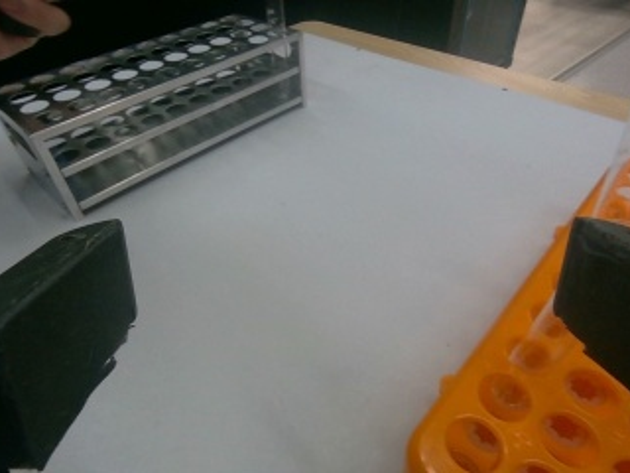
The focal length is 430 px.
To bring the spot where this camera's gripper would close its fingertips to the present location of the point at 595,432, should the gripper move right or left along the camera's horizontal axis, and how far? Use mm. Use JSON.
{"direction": "right", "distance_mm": 86}

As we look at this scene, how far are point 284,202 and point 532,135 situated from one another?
230mm

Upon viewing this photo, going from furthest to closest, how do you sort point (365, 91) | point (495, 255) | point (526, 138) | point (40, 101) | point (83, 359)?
point (365, 91) → point (526, 138) → point (40, 101) → point (495, 255) → point (83, 359)

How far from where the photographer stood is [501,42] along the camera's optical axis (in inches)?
72.27

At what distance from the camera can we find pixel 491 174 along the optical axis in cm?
33.7

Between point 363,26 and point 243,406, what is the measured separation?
1.357 metres

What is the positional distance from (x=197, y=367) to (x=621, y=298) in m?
0.198

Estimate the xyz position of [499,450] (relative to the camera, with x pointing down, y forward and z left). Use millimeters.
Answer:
(71, 141, -61)

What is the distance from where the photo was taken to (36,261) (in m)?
0.069

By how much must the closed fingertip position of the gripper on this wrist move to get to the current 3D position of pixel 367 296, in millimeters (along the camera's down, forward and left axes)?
(29, 140, -23)

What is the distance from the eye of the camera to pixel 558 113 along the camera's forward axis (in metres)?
0.402

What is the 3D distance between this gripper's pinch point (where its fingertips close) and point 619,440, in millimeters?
114

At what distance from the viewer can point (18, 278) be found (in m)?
0.063

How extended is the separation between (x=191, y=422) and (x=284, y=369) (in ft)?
0.165

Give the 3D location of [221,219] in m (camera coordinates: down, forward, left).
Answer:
(-0.012, 0.311, 0.068)

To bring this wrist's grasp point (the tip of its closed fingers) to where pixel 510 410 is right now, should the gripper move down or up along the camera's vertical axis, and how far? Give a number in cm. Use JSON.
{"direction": "down", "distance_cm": 5.6}

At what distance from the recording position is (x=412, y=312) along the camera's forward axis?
0.797 feet

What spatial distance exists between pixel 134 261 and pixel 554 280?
0.804 ft

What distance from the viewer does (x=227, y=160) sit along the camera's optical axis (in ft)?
1.211

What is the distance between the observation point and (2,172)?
37.3cm

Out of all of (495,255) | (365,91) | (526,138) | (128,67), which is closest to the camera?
(495,255)

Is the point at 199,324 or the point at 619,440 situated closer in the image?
the point at 619,440

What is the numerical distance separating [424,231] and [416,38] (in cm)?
144.6

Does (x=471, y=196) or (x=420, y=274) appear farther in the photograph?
(x=471, y=196)

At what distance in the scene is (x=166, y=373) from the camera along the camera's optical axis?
0.727ft

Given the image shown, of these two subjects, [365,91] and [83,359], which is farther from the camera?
[365,91]

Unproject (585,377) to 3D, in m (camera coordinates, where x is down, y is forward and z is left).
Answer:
(0.052, 0.158, -0.101)
